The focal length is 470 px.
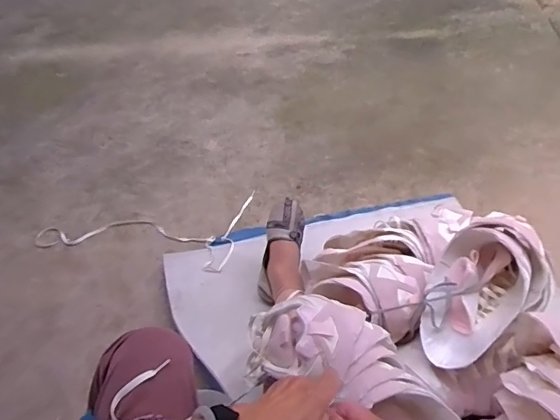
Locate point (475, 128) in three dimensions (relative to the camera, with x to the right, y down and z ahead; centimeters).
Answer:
(58.0, -24.3, 138.2)

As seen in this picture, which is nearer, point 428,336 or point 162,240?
point 428,336

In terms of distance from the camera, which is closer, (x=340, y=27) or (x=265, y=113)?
(x=265, y=113)

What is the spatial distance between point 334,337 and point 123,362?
0.262 m

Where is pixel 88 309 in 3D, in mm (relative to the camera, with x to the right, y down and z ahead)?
(-461, 239, 1122)

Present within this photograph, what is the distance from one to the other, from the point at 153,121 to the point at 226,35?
524mm

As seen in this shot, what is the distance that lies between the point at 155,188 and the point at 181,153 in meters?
0.158

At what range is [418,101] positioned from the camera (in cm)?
148.1

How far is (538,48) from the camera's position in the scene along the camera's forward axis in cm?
159.8

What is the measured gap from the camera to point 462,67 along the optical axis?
61.58 inches

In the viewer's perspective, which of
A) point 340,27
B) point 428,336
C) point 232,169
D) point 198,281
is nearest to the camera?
point 428,336

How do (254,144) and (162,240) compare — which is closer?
(162,240)

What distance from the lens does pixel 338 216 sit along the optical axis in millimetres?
1206

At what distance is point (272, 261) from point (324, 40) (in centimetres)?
101.1

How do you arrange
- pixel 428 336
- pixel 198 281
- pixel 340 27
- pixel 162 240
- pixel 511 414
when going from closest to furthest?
pixel 511 414 → pixel 428 336 → pixel 198 281 → pixel 162 240 → pixel 340 27

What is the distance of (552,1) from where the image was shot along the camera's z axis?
1.778m

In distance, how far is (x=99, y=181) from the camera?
4.679 feet

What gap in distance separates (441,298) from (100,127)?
3.992 feet

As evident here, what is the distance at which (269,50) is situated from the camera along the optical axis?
169.9 centimetres

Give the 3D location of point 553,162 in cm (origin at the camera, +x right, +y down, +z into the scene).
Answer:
(73.6, -12.9, 125.2)

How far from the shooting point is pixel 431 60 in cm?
159.7

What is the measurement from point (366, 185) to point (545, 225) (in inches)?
17.76

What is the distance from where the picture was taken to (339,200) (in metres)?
1.251
